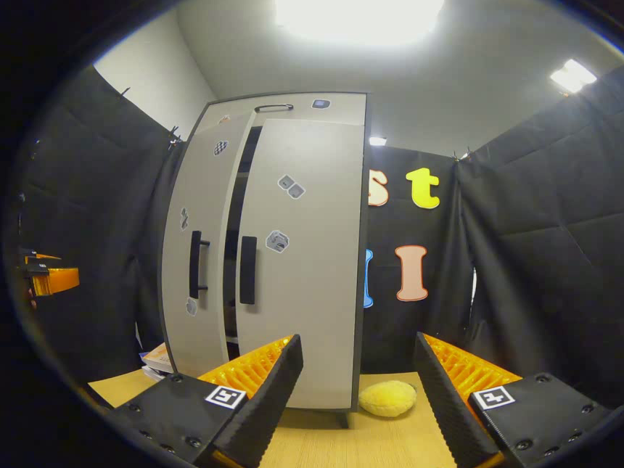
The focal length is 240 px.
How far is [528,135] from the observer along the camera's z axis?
580 mm

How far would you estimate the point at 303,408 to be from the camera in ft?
1.35

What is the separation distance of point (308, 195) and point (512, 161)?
942mm

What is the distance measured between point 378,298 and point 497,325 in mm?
579

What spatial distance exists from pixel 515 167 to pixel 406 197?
0.59m

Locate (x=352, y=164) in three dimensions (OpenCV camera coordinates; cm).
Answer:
(8.7, -18.2, 50.5)

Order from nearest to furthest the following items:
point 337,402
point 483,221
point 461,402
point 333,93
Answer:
point 461,402 < point 337,402 < point 333,93 < point 483,221

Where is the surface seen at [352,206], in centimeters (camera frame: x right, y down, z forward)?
(8.6, -6.7, 48.7)

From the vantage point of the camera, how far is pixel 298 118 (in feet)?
1.92

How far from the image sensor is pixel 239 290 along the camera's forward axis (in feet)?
1.46

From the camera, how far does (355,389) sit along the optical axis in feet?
1.39

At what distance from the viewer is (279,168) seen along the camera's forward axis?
1.649ft

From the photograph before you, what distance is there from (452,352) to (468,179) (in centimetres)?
128.6

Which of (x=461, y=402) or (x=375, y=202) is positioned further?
(x=375, y=202)

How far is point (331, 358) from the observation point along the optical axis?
434mm

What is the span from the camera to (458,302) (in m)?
0.94
